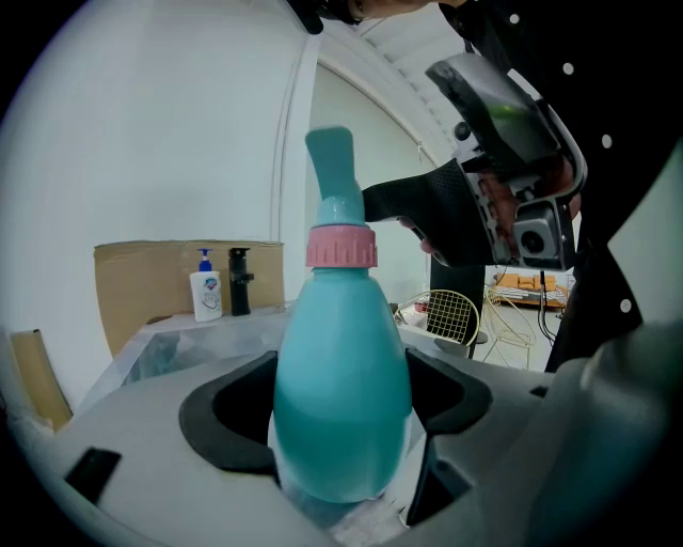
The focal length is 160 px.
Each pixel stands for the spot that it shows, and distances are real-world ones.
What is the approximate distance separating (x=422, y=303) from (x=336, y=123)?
1547 mm

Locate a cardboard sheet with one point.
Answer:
(151, 272)

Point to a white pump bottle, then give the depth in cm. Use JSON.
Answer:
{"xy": [207, 290], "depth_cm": 31.3}

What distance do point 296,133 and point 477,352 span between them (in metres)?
1.99

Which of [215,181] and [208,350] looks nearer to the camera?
[208,350]

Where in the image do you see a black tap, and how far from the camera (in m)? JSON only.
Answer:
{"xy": [240, 281], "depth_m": 0.287}

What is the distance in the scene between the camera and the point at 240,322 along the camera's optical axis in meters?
0.34

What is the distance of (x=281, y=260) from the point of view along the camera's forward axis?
54.6cm

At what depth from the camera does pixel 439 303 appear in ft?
3.62

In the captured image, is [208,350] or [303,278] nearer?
[208,350]

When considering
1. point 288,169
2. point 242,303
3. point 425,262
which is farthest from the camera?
point 425,262

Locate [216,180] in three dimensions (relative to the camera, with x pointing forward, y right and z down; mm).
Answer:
(395, -405, -289)

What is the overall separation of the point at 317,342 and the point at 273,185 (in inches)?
24.64

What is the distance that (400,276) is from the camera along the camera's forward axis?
1.50 metres

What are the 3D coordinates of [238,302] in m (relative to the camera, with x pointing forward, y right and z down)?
(0.376, -0.275, 0.085)

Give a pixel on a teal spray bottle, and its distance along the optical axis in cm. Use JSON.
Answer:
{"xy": [342, 385], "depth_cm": 4.9}

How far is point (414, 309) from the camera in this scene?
4.512 feet

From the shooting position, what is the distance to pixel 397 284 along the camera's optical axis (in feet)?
4.80

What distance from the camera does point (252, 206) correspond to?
486 mm

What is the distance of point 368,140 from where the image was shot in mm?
1092

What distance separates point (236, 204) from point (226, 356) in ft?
1.48
